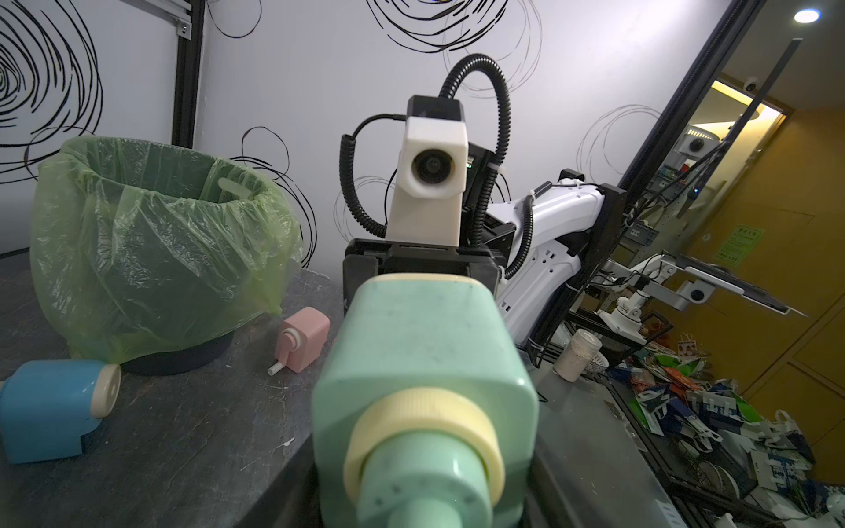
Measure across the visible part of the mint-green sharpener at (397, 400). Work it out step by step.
Real span ≈ 5.4 cm
Endpoints: (312, 400), (537, 400)
Span in the image = 537 - 312 = 225 px
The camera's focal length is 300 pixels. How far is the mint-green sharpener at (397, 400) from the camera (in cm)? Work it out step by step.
Distance from the camera = focal length · real span / span in the image = 300 · 5.4 / 225 = 7.2 cm
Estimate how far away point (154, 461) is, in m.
0.318
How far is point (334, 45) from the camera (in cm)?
63.9
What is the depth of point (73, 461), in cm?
29.3
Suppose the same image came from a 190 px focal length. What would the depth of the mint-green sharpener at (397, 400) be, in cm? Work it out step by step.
Distance from the camera = focal length · real span / span in the image = 190 · 5.4 / 225 = 4.6 cm
